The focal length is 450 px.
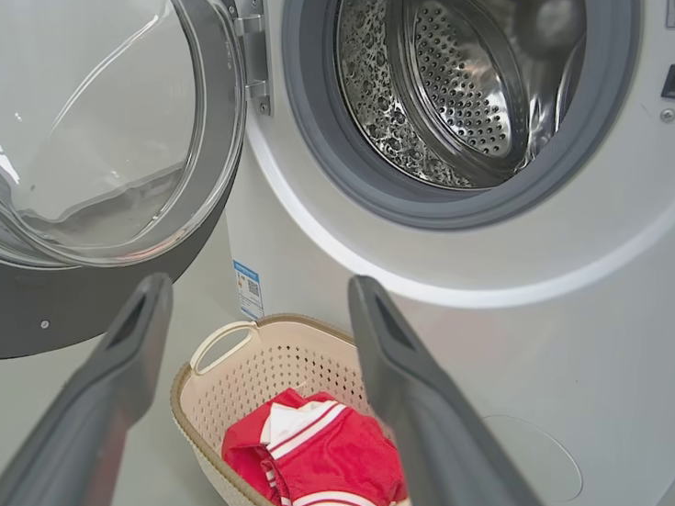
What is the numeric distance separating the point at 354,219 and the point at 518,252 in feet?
0.54

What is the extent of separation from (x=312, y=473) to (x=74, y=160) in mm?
368

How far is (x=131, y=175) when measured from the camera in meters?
0.36

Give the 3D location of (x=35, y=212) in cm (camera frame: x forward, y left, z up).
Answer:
(30.5, 22.6, 3.2)

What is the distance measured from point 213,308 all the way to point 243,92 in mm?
506

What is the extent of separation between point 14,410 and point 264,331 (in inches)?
16.27

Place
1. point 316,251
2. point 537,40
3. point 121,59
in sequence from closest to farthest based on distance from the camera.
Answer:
point 121,59 < point 316,251 < point 537,40

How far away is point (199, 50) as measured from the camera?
404 mm

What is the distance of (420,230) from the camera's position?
1.581 ft

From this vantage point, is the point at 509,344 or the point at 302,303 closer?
the point at 509,344

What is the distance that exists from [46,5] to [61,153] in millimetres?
101

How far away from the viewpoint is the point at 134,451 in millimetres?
547

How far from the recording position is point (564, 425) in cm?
45.7

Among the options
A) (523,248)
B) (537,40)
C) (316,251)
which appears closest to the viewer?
(523,248)

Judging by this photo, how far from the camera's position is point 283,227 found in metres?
0.58

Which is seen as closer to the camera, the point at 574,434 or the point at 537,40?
the point at 574,434

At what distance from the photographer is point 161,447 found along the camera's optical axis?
56.1 centimetres

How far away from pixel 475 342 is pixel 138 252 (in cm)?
33.5

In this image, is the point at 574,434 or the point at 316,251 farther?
the point at 316,251

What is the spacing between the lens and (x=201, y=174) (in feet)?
1.39

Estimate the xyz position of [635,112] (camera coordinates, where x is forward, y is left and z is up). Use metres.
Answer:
(0.347, -0.195, 0.093)

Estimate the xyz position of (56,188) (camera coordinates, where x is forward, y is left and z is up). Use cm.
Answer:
(31.5, 21.4, 5.1)

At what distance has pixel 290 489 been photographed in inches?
17.20
